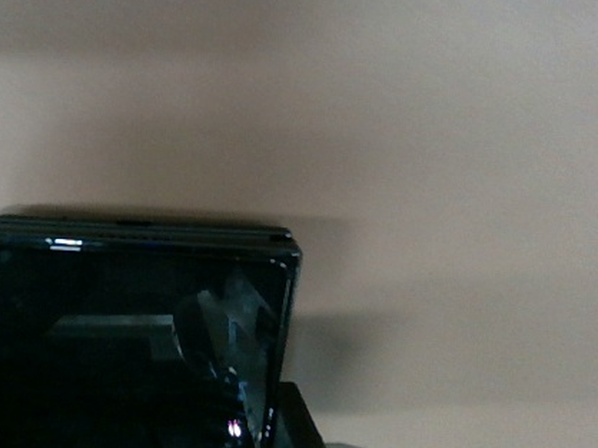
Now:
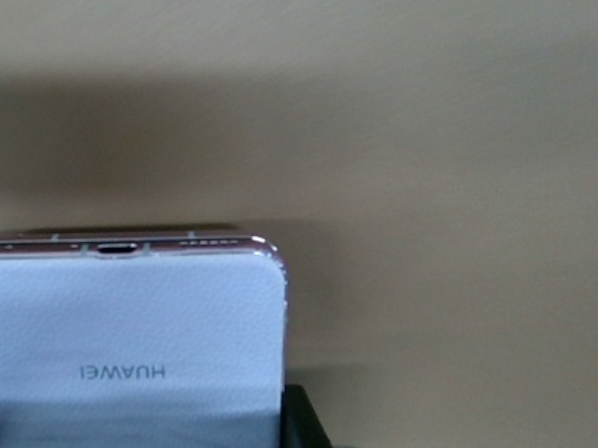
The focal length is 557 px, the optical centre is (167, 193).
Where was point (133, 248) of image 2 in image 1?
moved
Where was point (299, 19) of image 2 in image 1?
out of view
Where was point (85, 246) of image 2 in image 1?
moved
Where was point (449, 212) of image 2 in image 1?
out of view
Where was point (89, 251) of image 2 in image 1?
moved
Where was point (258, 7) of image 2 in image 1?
out of view
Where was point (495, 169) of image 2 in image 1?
out of view
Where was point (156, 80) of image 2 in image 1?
out of view
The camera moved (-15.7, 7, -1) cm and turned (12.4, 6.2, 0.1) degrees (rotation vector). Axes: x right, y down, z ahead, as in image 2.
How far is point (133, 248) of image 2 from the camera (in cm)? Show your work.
Match in image 1: it moved, so can't triangulate
Estimated depth: about 12.0 cm
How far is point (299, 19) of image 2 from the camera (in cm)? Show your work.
Match in image 1: out of view, so can't triangulate
Estimated depth: about 13.0 cm
